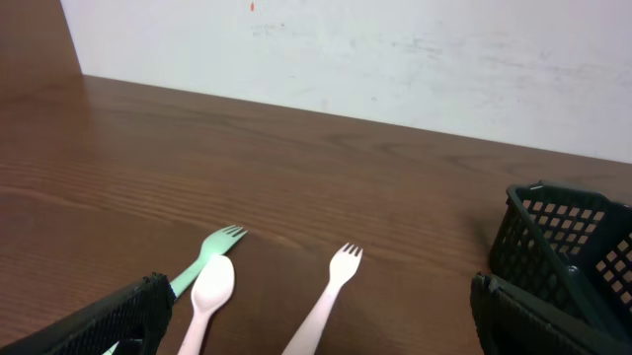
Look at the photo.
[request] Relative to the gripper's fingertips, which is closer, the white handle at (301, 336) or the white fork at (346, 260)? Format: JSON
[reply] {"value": "white handle"}
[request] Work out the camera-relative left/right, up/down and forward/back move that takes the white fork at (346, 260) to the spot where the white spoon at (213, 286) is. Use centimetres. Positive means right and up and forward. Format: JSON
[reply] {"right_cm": -11.4, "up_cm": -1.2, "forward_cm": -4.0}
